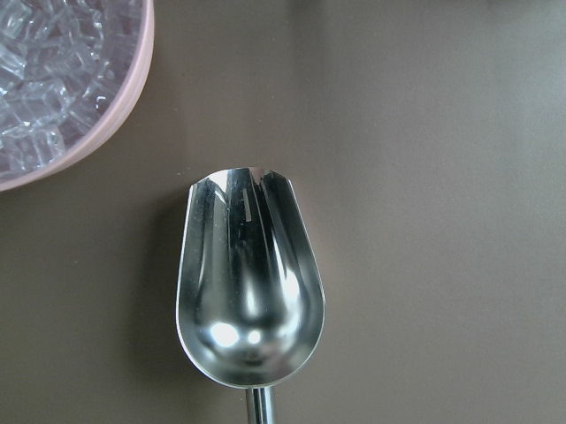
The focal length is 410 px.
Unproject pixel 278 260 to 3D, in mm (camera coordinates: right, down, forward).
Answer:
(-4, 34, 284)

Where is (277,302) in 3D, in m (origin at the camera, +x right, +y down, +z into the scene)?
(-0.005, 0.064, 0.283)

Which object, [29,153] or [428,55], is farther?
[428,55]

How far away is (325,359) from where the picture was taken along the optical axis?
0.32 m

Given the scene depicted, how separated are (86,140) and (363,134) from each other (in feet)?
0.63

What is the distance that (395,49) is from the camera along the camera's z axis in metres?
0.31

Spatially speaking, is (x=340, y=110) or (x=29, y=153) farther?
(x=340, y=110)

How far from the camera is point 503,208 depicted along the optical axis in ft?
1.04

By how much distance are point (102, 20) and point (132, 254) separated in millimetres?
160

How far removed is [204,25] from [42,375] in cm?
28.9

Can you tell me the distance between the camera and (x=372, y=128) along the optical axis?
31.1cm

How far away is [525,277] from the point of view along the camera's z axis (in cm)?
32.1

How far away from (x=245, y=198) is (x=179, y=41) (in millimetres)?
126

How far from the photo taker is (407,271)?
316 millimetres

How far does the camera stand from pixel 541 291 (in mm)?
322

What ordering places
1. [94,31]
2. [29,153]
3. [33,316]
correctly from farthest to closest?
[33,316] → [94,31] → [29,153]

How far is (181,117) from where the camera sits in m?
0.30

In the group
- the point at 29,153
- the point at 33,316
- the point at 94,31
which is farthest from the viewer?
the point at 33,316

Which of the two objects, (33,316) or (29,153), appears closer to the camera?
(29,153)

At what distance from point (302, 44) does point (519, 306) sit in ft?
0.87

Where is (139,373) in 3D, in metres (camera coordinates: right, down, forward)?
(-0.110, 0.123, 0.310)

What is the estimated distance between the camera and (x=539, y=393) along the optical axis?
12.80 inches

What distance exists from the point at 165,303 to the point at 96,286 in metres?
0.05
